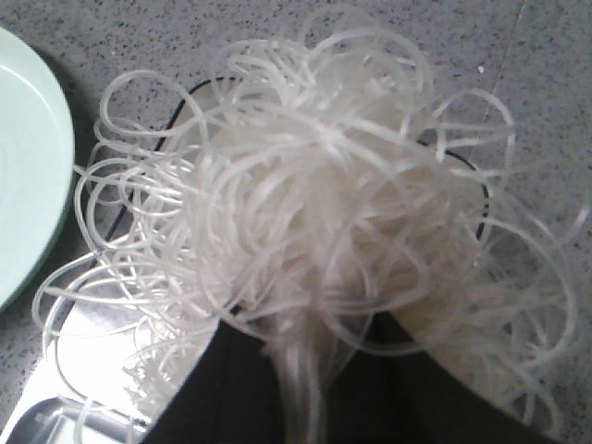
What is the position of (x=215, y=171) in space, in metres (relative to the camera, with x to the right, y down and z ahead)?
(-0.022, -0.011, 0.132)

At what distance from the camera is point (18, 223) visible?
0.210 m

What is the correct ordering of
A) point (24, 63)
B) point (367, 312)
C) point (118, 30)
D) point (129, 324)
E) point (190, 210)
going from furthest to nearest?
point (118, 30)
point (24, 63)
point (129, 324)
point (190, 210)
point (367, 312)

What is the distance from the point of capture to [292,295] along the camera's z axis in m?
0.107

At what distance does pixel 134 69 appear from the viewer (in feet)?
0.804

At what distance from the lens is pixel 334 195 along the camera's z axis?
11.9 cm

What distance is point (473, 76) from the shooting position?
24.6 cm

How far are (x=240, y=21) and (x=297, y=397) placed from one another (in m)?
0.221

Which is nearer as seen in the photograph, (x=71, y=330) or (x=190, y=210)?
(x=190, y=210)

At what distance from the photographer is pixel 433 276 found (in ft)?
0.403

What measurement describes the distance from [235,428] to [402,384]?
3.0cm

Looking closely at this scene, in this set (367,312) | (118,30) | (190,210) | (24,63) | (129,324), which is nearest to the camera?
(367,312)

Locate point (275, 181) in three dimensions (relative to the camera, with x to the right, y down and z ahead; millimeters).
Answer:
(-5, -8, 119)

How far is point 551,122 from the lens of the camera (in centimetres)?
23.8

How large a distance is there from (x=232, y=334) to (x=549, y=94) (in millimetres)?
225

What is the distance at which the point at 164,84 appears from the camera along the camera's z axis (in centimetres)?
24.3

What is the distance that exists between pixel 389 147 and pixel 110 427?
0.143m

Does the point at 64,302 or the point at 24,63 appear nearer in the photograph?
the point at 64,302

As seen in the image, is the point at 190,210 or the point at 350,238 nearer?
the point at 350,238

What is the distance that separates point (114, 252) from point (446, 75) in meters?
0.191

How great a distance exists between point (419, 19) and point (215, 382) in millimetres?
238

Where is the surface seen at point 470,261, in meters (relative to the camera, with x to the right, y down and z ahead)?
(0.058, 0.016, 0.149)

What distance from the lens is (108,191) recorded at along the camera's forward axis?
221 mm
